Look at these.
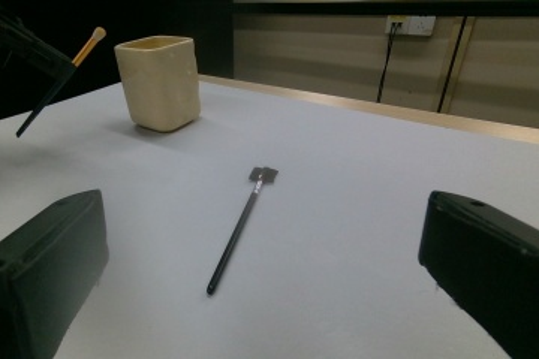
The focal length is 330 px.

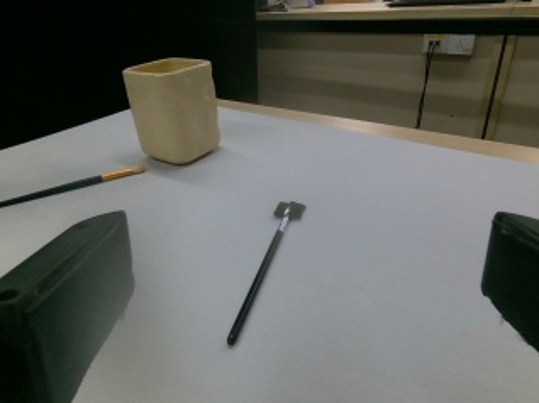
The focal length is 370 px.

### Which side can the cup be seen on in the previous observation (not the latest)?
left

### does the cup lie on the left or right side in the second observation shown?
left

